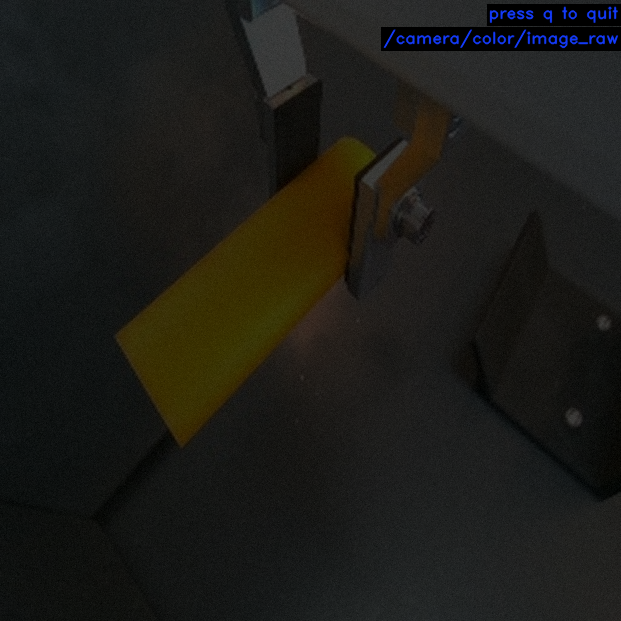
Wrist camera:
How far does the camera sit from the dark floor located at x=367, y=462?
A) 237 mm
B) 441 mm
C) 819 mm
A)
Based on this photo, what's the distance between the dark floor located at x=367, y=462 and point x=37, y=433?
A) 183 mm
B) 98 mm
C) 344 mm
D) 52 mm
A)
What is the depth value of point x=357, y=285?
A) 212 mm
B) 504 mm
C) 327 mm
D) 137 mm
D)
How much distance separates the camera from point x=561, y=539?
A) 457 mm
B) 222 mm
B)
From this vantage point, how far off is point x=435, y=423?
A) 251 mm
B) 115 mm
A)
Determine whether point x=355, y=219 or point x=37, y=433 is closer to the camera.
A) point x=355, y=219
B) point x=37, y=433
A)
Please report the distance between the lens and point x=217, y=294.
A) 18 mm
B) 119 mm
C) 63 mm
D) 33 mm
B)
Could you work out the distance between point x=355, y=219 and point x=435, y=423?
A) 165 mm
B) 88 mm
A)
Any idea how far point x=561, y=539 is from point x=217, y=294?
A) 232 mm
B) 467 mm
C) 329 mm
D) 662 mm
A)
